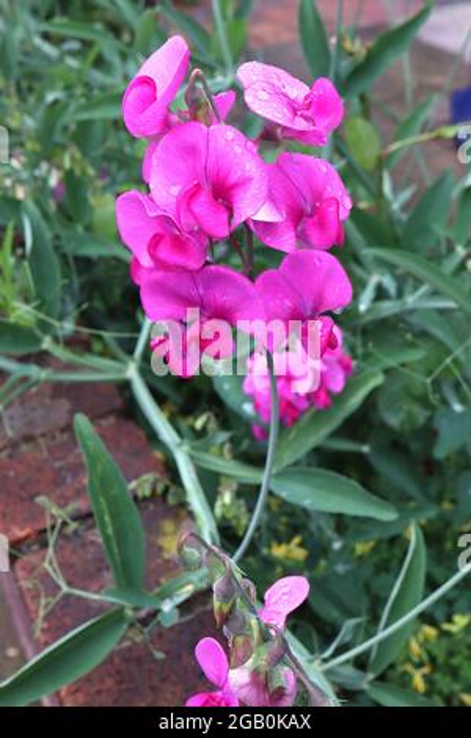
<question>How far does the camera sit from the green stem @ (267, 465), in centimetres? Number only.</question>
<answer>41.5</answer>
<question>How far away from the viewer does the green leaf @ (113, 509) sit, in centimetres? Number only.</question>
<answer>46.4</answer>
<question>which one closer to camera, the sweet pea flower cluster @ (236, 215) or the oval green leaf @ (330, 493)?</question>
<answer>sweet pea flower cluster</answer>
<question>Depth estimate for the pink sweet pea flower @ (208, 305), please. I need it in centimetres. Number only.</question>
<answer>34.9</answer>
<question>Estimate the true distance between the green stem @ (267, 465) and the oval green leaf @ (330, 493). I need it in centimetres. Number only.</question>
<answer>7.2</answer>
